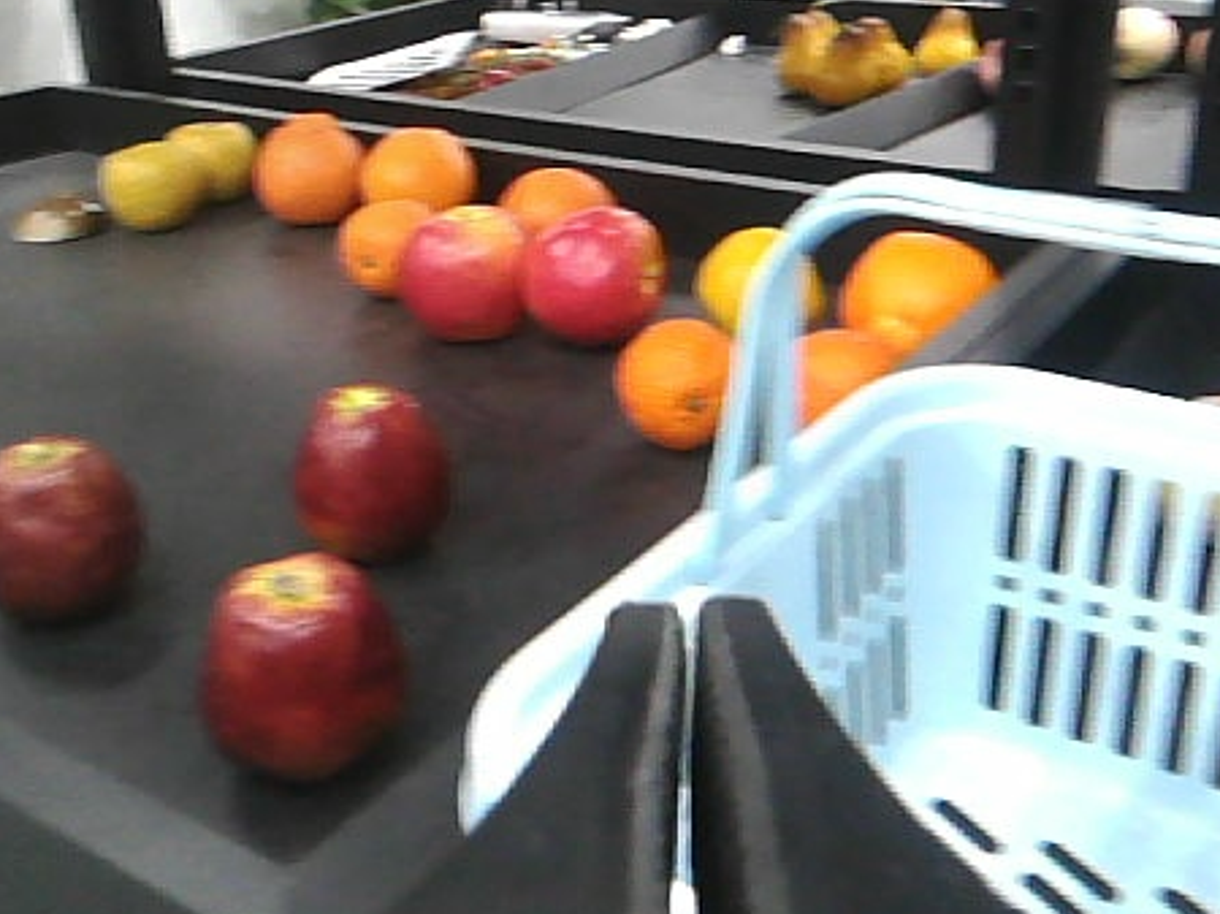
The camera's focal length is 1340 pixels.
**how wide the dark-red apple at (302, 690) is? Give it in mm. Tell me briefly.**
Looks like 73 mm.

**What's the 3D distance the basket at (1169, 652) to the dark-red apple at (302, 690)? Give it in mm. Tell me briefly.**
About 308 mm apart.

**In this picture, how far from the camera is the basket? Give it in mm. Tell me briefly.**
Roughly 470 mm from the viewpoint.

